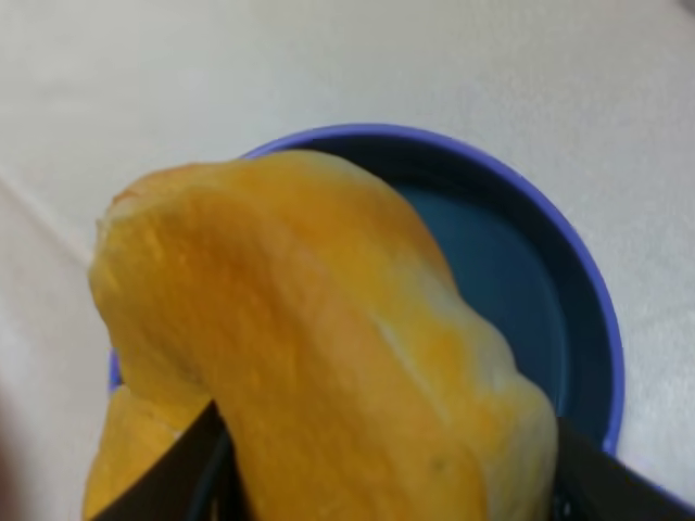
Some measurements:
The surface at <548, 175> — depth? (Unit: centimetres) Number only.
22.4

Camera-to-surface at <553, 302> range? (Unit: centimetres) Number only.
21.5

The surface at <597, 76> is less than 28 centimeters from camera, true? Write 1 for yes and 0 for no.
1

How far away from the viewer does the surface at <391, 43> sit? (Unit: centimetres) Number only.
22.7

Estimate the camera's range to the surface at <275, 111>. (Unit: centimetres) Number only.
22.7

Depth estimate for the surface at <27, 344>, please. (Unit: centimetres) Number only.
22.5

